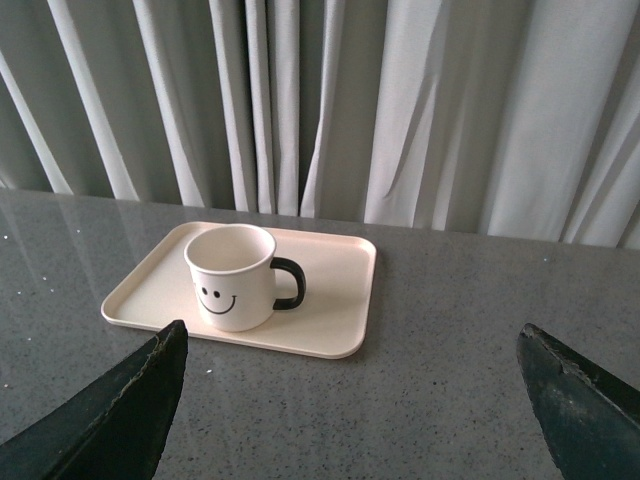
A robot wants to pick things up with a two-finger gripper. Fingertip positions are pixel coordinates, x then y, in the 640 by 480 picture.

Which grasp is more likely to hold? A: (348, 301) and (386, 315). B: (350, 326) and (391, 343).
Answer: A

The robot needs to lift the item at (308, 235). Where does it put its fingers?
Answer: [[358, 294], [379, 296]]

